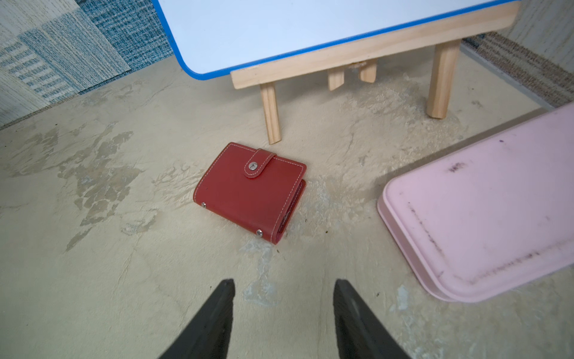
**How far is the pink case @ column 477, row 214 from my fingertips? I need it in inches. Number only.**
5.8

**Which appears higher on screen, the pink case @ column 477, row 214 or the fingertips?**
The pink case @ column 477, row 214

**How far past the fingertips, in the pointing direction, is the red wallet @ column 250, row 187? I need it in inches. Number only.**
4.7

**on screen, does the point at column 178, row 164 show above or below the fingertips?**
Above

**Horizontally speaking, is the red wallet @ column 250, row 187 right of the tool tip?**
Nope

